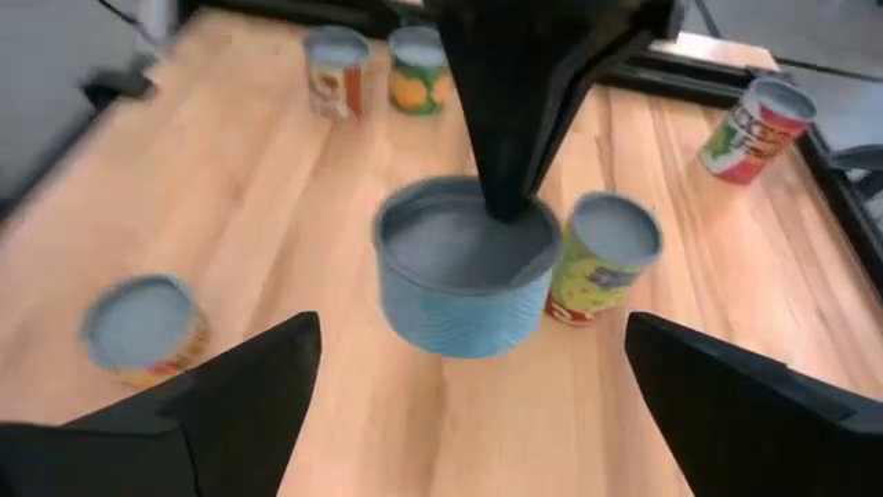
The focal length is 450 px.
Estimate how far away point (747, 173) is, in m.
0.459
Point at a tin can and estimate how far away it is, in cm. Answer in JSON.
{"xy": [145, 326], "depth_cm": 27.4}
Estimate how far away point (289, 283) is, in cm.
33.2
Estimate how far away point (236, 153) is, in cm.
39.9
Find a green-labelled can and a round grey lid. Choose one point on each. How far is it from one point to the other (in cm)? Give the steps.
Green-labelled can: pixel (421, 82), depth: about 43.9 cm
Round grey lid: pixel (461, 253), depth: about 16.5 cm
Offset across the image: about 16.9 cm
Depth offset = 43.9 - 16.5 = 27.4 cm
Distance = sqrt(offset across the image^2 + depth offset^2) = sqrt(16.9^2 + 27.4^2) = 32.2 cm
